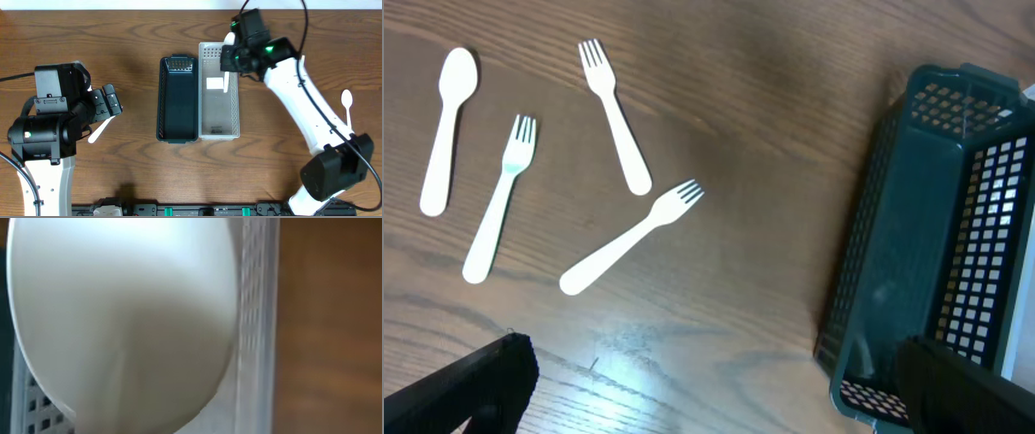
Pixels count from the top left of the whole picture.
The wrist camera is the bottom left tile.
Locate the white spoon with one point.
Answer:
(120, 296)

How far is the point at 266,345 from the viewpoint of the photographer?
28.1 cm

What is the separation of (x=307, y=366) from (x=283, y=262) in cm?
6.7

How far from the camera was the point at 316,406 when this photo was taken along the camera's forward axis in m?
0.279

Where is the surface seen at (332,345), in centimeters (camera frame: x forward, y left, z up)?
(28.0, -8.6, -1.2)

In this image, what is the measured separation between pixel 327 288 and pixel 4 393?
0.233 m

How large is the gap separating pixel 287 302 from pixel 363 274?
4.7 centimetres

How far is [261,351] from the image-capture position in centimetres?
28.1

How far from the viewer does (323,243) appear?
0.929ft

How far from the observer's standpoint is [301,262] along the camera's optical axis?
284 millimetres

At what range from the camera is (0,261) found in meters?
0.209

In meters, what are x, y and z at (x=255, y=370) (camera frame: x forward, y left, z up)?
(0.281, -0.039, -0.028)

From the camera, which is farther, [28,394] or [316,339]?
[316,339]

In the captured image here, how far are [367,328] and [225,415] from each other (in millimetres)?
102

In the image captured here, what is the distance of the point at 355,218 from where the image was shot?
283 mm

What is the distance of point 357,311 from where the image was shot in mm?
280
